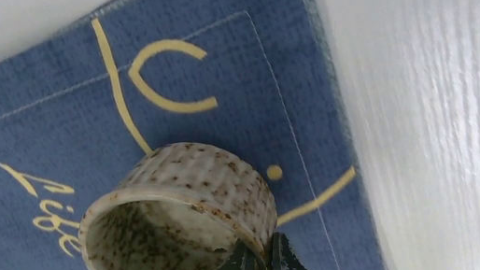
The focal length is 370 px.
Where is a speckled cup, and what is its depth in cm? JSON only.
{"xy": [157, 235], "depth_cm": 16.3}
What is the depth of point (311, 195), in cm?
16.1
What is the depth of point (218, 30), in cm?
13.4
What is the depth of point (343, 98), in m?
0.140
